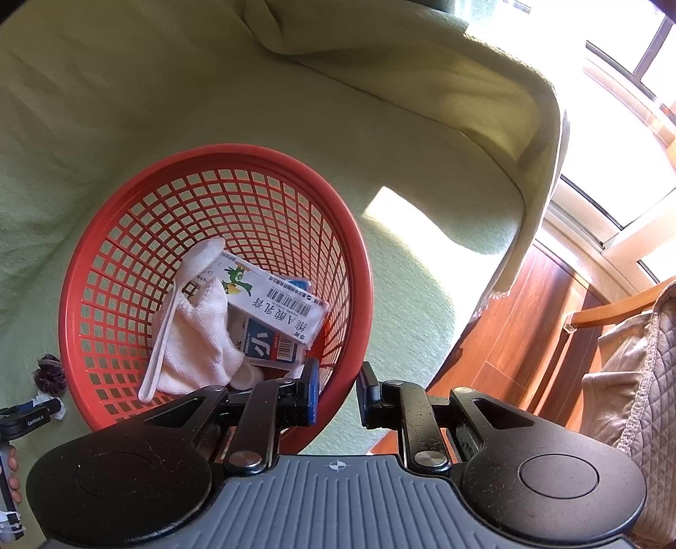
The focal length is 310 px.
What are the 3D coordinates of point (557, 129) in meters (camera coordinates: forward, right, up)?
(0.279, 0.276, 0.207)

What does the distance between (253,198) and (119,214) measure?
8.2 centimetres

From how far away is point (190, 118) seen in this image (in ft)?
1.345

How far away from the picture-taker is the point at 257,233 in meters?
0.198

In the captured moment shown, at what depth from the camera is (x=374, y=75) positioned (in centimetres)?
39.4

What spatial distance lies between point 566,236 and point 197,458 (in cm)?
105.4

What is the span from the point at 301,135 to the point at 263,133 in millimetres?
55

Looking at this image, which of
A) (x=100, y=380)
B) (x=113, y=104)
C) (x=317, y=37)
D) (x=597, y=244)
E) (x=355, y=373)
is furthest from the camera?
(x=597, y=244)

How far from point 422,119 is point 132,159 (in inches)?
17.73

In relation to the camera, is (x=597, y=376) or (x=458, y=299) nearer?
(x=458, y=299)

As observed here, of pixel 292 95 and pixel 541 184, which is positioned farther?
pixel 292 95

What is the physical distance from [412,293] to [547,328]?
0.627m

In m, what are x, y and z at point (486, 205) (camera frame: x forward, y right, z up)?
(0.371, 0.200, 0.120)

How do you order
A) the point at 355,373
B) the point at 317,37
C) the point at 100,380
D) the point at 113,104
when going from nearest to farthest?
the point at 355,373 < the point at 100,380 < the point at 113,104 < the point at 317,37

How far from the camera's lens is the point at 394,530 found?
0.041 meters

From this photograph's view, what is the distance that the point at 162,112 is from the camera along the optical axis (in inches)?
15.52

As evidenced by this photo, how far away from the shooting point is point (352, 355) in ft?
0.390

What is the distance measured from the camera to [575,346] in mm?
698

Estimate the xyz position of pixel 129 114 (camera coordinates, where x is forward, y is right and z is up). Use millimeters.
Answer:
(348, -309, 275)

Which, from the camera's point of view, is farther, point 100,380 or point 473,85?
point 473,85

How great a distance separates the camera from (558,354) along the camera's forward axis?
0.697 m

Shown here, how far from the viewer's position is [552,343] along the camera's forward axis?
27.78 inches

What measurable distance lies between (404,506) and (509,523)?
19mm
